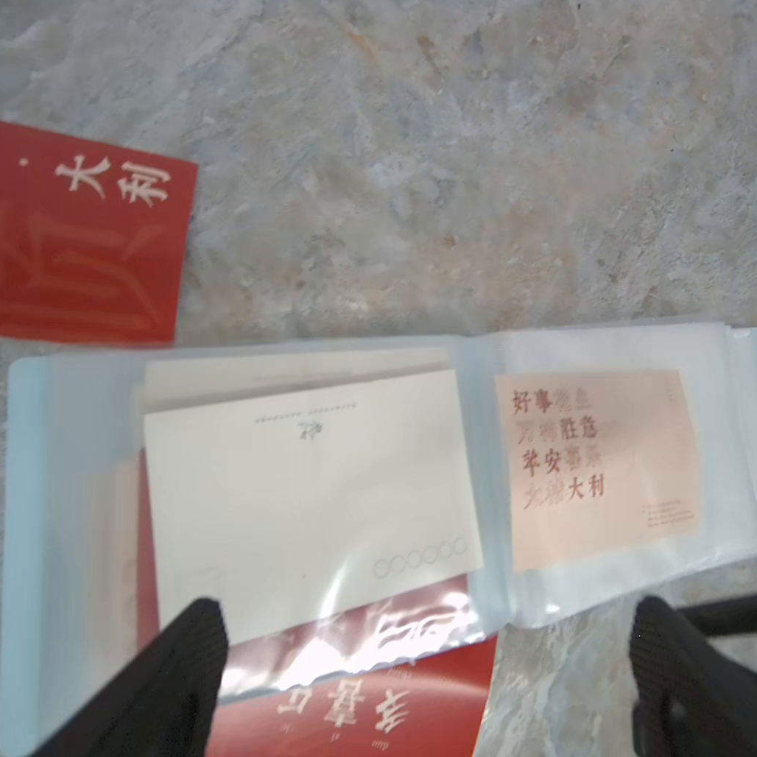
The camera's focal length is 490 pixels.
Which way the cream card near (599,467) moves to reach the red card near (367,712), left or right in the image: left.
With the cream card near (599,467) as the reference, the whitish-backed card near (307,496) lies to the left in the picture.
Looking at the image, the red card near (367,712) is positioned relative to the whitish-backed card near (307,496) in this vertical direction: down.
